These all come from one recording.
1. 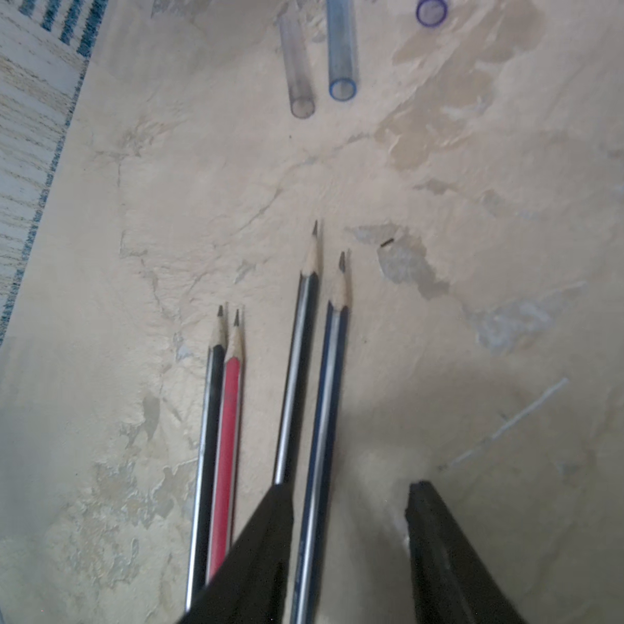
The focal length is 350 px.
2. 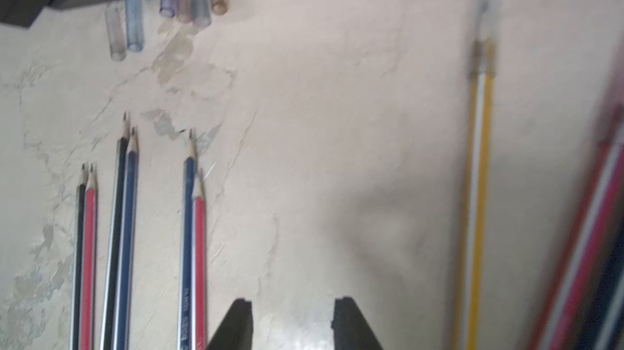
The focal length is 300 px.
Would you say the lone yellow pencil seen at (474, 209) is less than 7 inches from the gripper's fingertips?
Yes.
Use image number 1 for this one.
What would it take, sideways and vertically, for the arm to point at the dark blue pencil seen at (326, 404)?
0.4 inches left, then 0.4 inches up.
